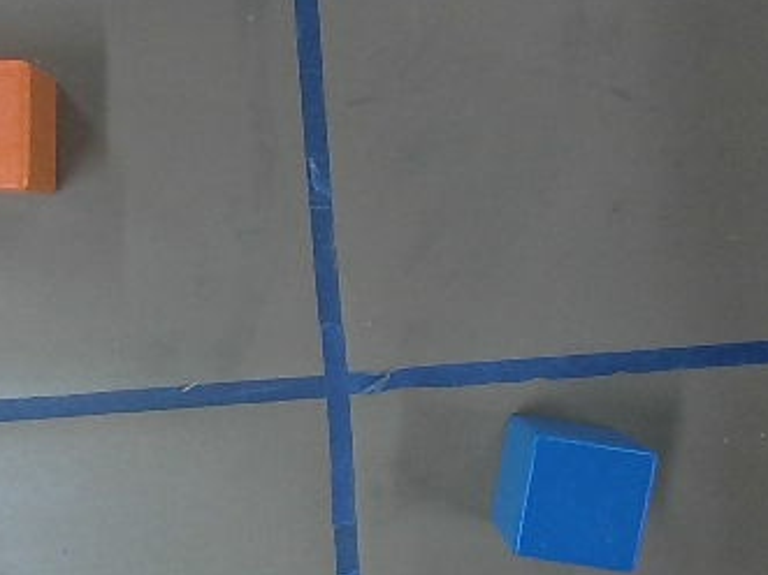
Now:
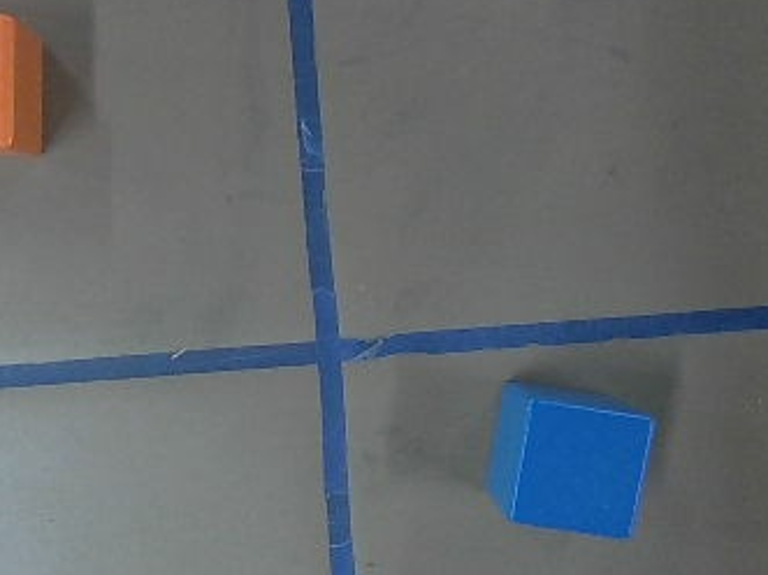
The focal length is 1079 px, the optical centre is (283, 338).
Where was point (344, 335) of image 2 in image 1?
[351, 369]
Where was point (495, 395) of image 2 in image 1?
[500, 428]
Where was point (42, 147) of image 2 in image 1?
[56, 186]
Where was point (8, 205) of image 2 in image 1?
[22, 241]
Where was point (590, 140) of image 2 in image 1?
[594, 178]
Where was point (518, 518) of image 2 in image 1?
[522, 551]
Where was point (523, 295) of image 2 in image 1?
[527, 330]
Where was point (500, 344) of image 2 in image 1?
[505, 378]
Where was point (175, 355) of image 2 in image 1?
[185, 389]
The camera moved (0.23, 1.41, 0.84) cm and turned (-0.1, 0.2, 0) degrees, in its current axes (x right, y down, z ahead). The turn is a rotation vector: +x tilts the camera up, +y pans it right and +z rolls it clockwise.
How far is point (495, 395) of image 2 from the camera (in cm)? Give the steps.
Match in image 1: (500, 428)
Lens distortion: small
Corrected for the turn = (500, 428) rotated by (0.1, -0.2, 0) degrees = (496, 426)
Shift in y = 426 − 395 = 31 px
Pixels from centre = 426 − 338 = 88 px
Depth = (focal length × move down − pixels from centre × move ahead) / shift = (1079 × 1.41 − 88 × 0.84) / 31 = (1521.39 − 73.92) / 31 = 1447.47 / 31 = 46.7 cm
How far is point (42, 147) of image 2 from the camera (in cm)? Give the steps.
Match in image 1: (56, 186)
Lens distortion: small
Corrected for the turn = (56, 186) rotated by (0.1, -0.2, 0) degrees = (52, 184)
Shift in y = 184 − 147 = 37 px
Pixels from centre = 184 − 338 = -154 px
Depth = (focal length × move down − pixels from centre × move ahead) / shift = (1079 × 1.41 − (-154) × 0.84) / 37 = (1521.39 − (-129.36)) / 37 = 1650.75 / 37 = 44.6 cm
